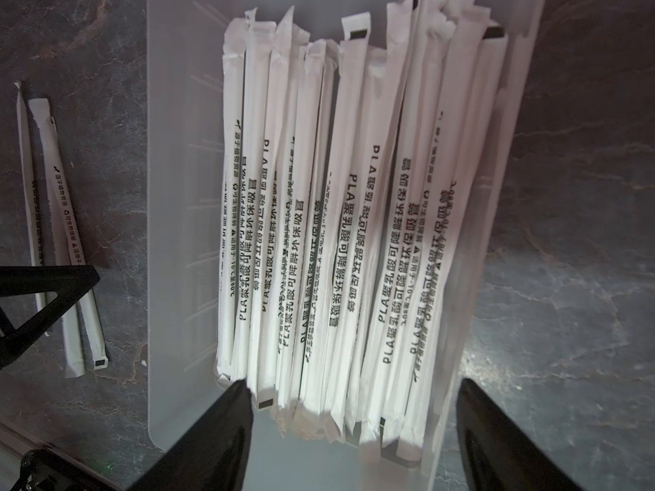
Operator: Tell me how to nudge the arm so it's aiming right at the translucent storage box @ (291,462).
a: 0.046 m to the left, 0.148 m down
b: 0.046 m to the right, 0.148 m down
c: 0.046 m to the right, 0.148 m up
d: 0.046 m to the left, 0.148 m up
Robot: a
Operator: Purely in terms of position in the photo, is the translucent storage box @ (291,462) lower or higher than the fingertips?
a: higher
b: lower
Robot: b
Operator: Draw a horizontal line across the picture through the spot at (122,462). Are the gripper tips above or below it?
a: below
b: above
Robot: b
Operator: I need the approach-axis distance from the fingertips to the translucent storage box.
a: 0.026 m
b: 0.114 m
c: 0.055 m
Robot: c
